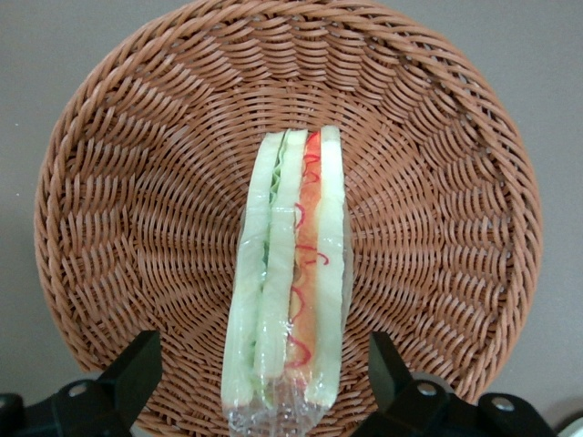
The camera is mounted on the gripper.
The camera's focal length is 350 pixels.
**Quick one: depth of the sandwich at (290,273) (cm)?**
Approx. 15.9 cm.

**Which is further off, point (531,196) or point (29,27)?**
Point (29,27).

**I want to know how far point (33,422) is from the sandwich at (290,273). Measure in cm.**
Approx. 9.9 cm.

